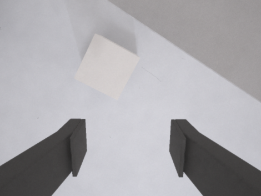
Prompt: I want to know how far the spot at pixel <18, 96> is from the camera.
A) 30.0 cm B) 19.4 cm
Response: A

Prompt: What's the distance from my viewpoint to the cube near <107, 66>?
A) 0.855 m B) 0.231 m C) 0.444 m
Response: B

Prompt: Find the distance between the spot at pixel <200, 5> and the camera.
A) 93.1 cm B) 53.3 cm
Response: A

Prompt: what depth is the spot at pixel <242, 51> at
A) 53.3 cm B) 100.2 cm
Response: B

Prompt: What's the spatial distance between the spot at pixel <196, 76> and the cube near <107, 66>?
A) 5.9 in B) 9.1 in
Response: A

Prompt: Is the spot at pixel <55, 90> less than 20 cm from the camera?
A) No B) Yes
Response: A

